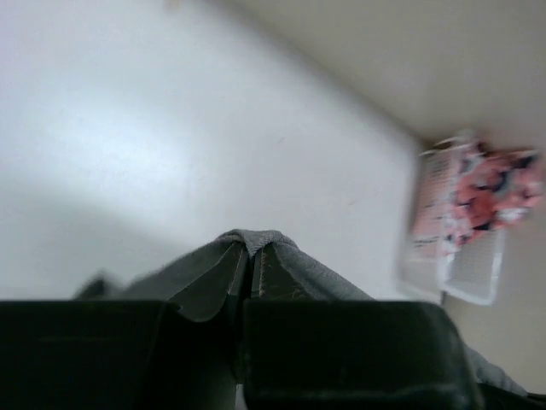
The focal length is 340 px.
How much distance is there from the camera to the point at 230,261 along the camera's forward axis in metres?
0.11

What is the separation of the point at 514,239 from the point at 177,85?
0.84 metres

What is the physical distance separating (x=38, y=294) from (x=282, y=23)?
52.0 cm

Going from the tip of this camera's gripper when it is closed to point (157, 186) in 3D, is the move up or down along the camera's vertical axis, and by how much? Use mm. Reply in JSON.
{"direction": "up", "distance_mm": 47}

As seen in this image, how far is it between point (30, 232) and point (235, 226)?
272mm

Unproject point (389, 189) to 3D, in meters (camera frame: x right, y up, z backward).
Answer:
(0.278, 0.043, -0.757)

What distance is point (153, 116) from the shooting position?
47.5 cm

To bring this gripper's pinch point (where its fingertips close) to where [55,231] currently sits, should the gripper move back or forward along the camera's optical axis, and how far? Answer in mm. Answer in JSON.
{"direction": "forward", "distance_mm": 256}

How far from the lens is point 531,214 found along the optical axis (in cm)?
79.7

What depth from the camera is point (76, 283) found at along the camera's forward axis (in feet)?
1.36

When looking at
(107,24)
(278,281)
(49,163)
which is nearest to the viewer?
(278,281)

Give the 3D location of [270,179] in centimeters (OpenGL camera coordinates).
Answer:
(0.8, 4.9, -58.1)

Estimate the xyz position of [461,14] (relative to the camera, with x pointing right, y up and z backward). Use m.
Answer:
(0.260, 0.258, -0.441)

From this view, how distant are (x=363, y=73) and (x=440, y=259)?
1.357 ft

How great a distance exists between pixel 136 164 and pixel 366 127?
0.48 m

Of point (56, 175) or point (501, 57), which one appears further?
point (501, 57)

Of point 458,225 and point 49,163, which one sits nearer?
point 49,163

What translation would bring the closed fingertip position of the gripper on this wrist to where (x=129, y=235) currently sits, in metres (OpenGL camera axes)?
(-0.181, -0.020, -0.303)

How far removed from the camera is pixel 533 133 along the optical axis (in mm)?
664

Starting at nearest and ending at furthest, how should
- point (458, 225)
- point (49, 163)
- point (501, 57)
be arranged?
point (49, 163), point (501, 57), point (458, 225)

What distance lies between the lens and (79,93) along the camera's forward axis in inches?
16.70

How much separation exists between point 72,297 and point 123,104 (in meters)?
0.26

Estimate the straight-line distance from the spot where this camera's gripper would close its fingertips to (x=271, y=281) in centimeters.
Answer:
5.9

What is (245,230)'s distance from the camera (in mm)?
552

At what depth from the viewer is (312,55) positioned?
1.952 ft

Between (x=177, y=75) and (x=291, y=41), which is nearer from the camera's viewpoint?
(x=177, y=75)

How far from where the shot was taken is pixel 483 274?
0.82 m
